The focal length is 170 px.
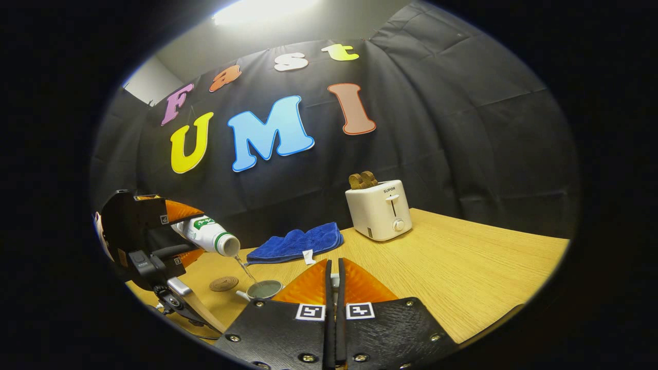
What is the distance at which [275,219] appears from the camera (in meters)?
0.631

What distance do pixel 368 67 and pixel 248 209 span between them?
1.108 meters

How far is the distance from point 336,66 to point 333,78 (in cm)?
14.5

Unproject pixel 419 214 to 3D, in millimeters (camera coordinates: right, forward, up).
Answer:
(320, 520, -102)

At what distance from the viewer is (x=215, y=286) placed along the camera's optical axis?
0.874 ft

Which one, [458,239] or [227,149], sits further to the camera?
[227,149]

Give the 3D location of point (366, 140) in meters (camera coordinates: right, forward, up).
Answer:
(0.159, 0.686, 0.245)

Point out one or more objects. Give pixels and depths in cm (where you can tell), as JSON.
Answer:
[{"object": "blue cloth", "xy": [295, 243], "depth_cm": 45.0}, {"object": "toaster", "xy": [379, 209], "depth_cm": 39.2}, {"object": "table", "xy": [462, 287]}]

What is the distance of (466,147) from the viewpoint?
1.348 ft

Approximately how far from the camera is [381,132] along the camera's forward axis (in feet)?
2.270

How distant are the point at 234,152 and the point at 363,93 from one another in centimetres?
70.7

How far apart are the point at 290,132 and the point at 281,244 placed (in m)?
0.506

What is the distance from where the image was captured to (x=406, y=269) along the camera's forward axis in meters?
0.235

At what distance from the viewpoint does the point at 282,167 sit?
2.096 ft

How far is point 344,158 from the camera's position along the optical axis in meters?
0.674

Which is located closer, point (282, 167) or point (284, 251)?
point (284, 251)

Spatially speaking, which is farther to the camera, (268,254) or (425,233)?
(268,254)

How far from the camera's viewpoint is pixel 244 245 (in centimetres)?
61.6
